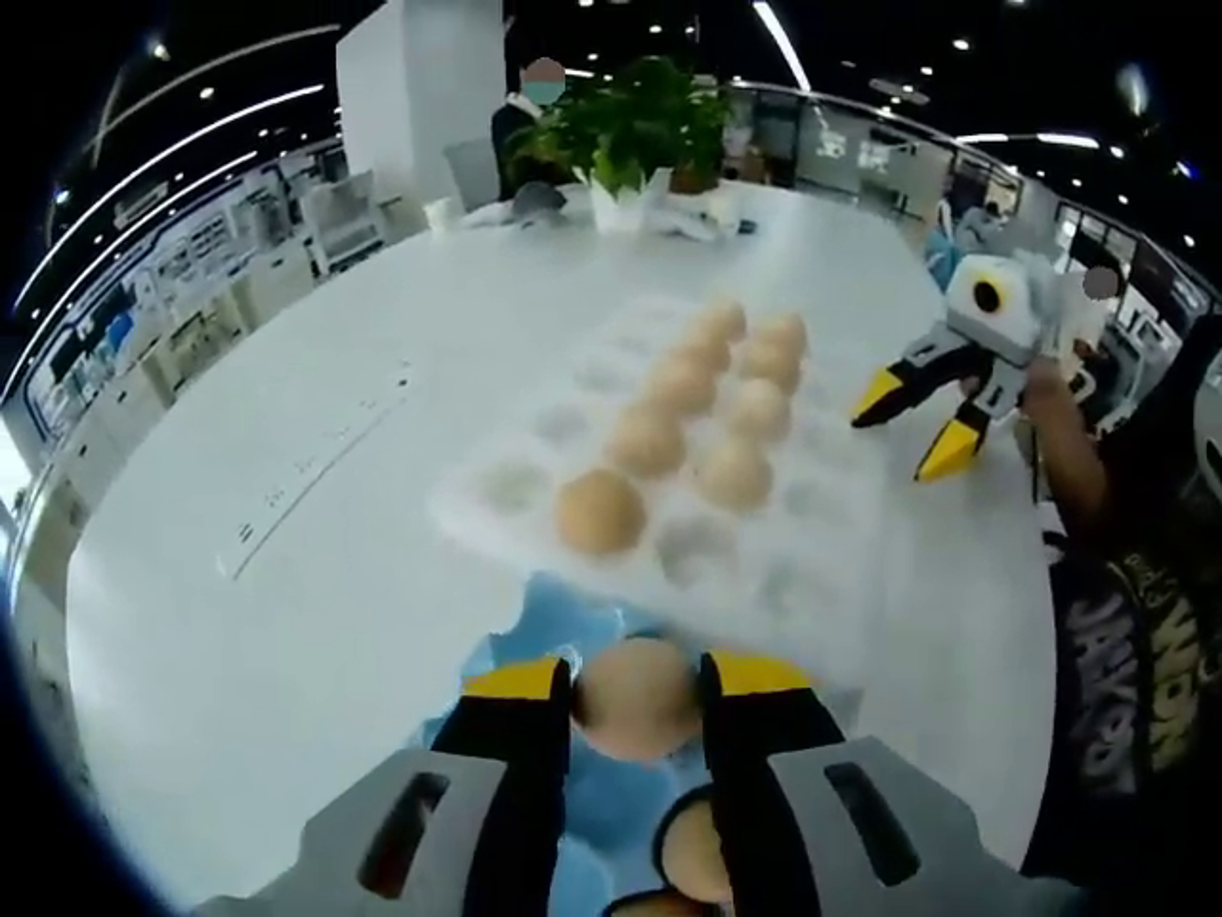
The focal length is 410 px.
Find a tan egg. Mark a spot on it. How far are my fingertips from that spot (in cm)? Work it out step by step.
Where the fingertips would meet: pixel (617, 624), depth ≈ 12.4 cm
Tan egg: pixel (600, 507), depth ≈ 17.2 cm
Ahead = object depth − fingertip depth = 17.2 − 12.4 = 4.8 cm
Right of the fingertips ≈ -0.8 cm
Down from the fingertips ≈ -3.4 cm
Total distance = √(ahead² + right² + down²) = √(4.8² + (-0.8)² + (-3.4)²) = 5.9 cm
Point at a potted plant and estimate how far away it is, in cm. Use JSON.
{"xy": [621, 132], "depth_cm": 42.5}
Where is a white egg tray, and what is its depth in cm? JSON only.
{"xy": [778, 581], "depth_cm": 16.7}
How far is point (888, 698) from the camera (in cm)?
14.8
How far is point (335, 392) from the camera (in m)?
0.331
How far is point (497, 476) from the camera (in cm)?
21.0
